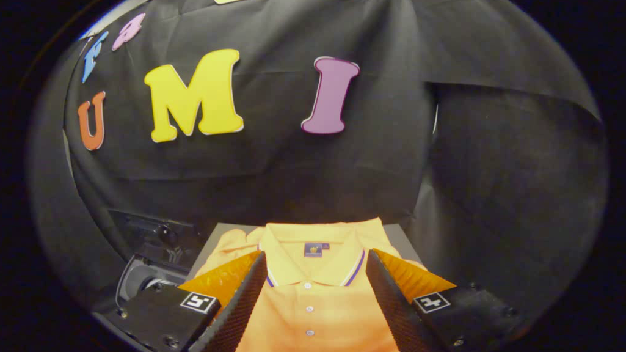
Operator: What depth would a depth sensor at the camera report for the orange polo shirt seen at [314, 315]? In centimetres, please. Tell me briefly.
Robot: Looks like 17.2 centimeters.
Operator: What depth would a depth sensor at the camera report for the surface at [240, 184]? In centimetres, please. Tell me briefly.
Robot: Looks like 66.5 centimeters.
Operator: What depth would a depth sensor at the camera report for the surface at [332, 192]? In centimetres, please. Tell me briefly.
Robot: Looks like 72.2 centimeters.
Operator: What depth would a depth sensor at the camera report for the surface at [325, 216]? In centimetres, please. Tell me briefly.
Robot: Looks like 77.2 centimeters.
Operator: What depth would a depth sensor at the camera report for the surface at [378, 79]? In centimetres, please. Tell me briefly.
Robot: Looks like 52.3 centimeters.
